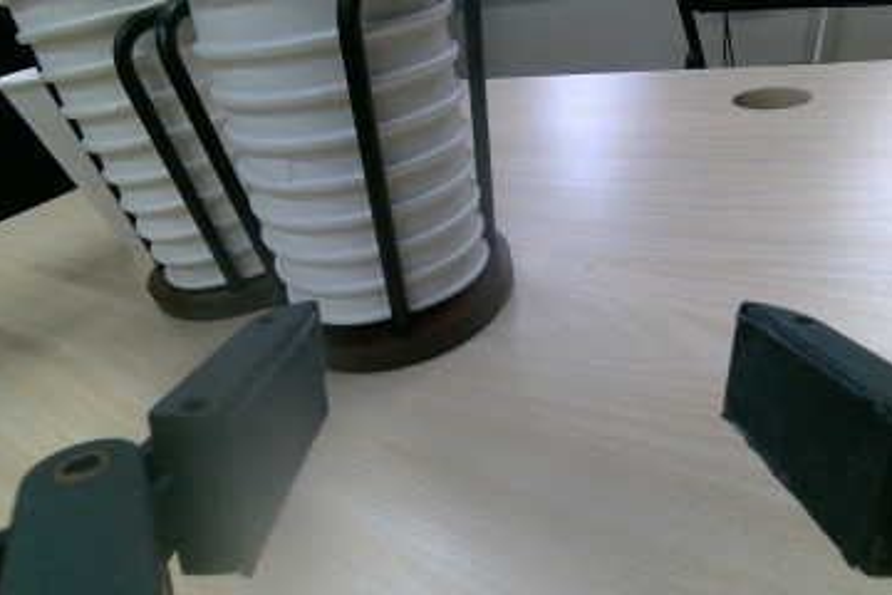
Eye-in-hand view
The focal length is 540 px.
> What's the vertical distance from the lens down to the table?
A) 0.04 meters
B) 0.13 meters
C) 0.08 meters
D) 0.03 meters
B
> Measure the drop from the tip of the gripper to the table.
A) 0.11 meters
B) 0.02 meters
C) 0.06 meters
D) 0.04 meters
C
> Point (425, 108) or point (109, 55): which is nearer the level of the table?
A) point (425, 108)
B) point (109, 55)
A
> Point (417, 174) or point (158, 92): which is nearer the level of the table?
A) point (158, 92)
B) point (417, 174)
B
